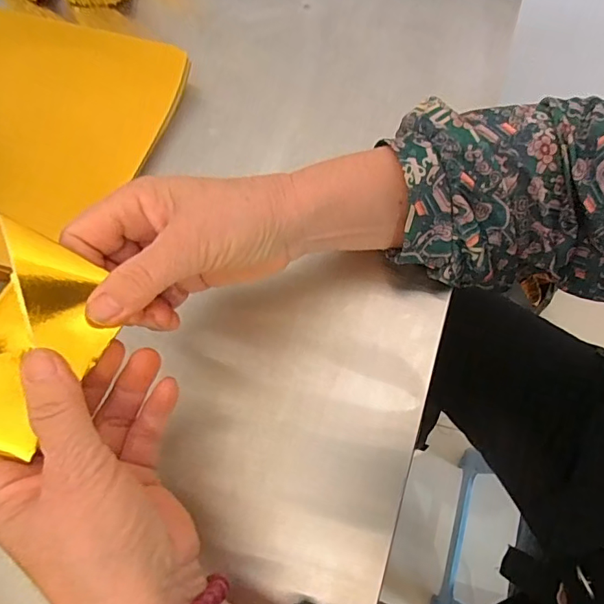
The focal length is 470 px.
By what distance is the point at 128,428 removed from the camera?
0.923 feet

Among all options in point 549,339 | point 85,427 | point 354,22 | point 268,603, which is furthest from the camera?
point 549,339

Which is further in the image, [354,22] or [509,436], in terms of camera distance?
[509,436]

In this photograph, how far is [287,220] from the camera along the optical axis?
277mm

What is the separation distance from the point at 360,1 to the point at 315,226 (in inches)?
10.98

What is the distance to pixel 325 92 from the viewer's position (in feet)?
1.376

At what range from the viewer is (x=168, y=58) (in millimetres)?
422

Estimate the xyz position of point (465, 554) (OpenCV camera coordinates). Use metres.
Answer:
(0.334, 0.510, 0.885)

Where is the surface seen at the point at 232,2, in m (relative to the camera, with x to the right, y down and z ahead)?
(-0.055, -0.272, 0.470)

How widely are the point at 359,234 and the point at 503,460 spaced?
1.178 ft

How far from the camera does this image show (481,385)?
0.519m

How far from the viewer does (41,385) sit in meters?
0.235

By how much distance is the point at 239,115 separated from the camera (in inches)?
16.40

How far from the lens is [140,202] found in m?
0.275

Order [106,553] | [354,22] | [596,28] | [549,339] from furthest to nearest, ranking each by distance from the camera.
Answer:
[596,28], [549,339], [354,22], [106,553]

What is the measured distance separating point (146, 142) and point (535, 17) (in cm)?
57.5

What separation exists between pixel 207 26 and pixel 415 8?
0.619 feet

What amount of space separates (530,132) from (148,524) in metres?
0.307

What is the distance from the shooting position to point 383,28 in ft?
1.417

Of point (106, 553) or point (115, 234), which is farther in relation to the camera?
point (115, 234)

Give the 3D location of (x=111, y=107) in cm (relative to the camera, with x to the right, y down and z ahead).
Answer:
(-15.2, -16.2, 45.1)

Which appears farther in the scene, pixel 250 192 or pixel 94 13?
pixel 94 13

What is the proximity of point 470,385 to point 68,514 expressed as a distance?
428 mm
